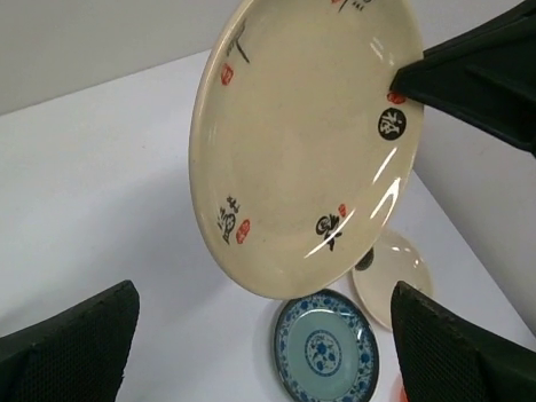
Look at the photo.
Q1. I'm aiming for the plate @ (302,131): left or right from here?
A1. right

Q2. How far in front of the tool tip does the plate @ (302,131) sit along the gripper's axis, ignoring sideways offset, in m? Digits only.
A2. 0.094

